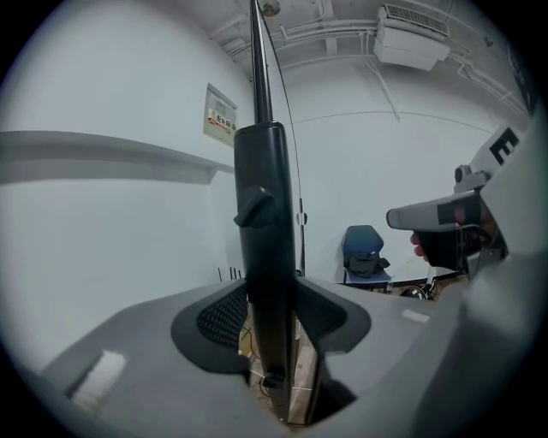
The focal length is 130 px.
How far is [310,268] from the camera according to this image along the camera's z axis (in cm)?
159.2

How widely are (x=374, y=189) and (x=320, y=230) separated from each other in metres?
0.79

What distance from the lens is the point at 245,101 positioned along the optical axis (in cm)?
133.4

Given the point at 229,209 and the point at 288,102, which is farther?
the point at 288,102

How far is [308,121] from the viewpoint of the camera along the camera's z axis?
1.39m

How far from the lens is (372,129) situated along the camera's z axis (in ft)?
3.67

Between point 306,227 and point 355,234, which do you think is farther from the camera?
point 306,227

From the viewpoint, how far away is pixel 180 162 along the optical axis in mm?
777

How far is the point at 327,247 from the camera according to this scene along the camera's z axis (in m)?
1.49

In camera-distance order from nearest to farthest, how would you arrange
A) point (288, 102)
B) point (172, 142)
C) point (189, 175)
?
point (172, 142) < point (189, 175) < point (288, 102)

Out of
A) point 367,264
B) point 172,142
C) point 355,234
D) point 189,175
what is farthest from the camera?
point 355,234

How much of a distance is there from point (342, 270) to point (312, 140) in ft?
5.47

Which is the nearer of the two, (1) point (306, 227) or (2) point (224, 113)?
(2) point (224, 113)

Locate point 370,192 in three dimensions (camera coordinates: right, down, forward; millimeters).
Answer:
(1110, -281, 1239)

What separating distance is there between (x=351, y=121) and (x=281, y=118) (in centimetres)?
90.6

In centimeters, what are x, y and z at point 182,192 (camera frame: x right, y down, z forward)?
(-63.6, -17.8, 80.8)

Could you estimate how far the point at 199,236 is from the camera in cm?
92.9

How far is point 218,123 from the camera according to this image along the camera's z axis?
977mm

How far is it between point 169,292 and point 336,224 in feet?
5.53

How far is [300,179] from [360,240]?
97.0cm

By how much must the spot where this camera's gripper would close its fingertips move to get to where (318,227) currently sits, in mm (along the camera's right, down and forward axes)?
(559, 82, 1392)

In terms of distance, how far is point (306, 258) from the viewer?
1597 millimetres

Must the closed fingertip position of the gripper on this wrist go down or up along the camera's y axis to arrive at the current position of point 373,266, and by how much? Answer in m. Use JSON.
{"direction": "down", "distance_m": 0.413}

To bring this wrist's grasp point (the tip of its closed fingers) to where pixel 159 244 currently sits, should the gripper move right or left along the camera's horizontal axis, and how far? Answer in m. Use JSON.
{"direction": "left", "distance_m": 0.693}

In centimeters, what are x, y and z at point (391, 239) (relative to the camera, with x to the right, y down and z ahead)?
(140.7, 26.3, 118.5)

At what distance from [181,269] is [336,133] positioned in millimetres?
2020

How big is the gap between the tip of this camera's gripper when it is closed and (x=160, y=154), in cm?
95.5
